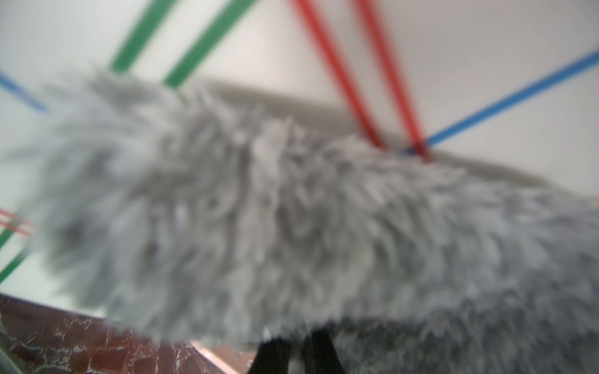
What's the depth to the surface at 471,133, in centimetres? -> 6.0 cm.
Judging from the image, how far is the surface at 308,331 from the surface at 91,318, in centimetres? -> 34.7 cm.
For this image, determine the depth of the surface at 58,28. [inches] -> 2.1 in.
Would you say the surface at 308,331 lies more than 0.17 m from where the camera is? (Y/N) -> N.
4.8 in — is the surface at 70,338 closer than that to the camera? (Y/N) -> N.
